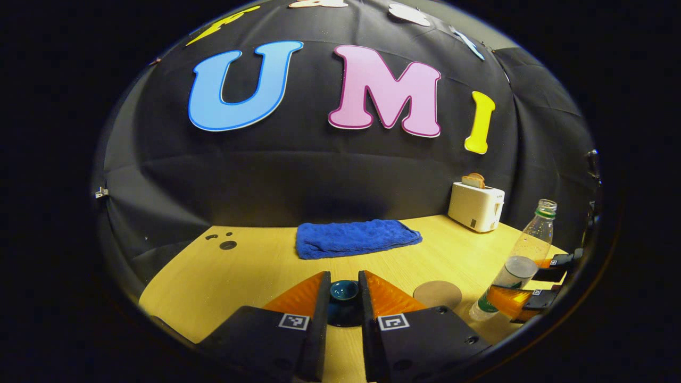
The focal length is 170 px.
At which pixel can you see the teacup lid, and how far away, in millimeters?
(343, 291), 117 millimeters

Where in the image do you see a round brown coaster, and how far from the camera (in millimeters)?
(437, 294), 231 millimeters

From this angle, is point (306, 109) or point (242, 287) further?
point (306, 109)

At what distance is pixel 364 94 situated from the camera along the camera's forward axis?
370 millimetres

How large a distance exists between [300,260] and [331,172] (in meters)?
0.27

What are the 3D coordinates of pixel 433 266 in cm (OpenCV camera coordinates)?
(20.6, 18.6, 32.8)

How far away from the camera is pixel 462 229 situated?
0.50 meters

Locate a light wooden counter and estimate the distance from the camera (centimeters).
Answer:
(255, 266), 32.0 centimeters

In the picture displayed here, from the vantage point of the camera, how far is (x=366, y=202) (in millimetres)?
529

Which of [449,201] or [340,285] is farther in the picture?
[449,201]

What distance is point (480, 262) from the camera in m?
0.30

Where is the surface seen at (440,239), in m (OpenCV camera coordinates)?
(0.293, 0.152, 0.451)

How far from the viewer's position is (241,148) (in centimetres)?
36.4

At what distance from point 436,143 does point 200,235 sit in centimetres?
84.3

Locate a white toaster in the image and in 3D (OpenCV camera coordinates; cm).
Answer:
[475, 206], at (44.7, 4.4, 46.2)

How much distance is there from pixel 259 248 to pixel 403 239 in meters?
0.38

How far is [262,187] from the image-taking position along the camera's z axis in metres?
0.44

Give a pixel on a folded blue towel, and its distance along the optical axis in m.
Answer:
(355, 239), 0.442 m

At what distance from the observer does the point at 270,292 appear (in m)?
0.25

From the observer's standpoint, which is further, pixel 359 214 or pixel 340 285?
pixel 359 214

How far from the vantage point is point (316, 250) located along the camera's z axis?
15.57 inches

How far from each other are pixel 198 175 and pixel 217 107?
0.754 ft
